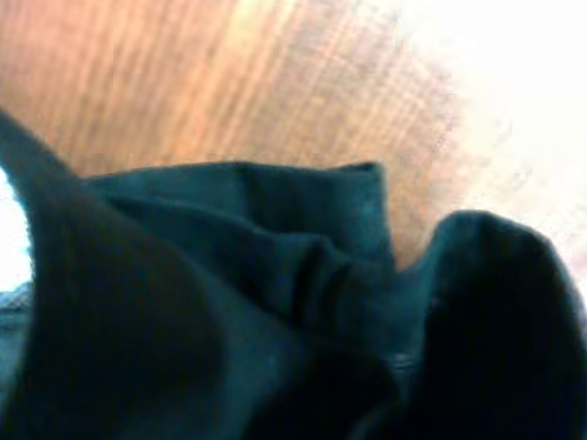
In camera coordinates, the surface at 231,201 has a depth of 8.6 cm.
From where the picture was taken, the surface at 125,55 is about 7.9 cm away.
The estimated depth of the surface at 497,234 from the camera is 8.3 cm.
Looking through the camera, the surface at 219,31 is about 7.7 cm away.
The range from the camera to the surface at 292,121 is 8.0 cm.
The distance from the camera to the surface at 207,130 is 8.2 cm.
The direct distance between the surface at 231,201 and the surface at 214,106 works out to 2.0 cm.
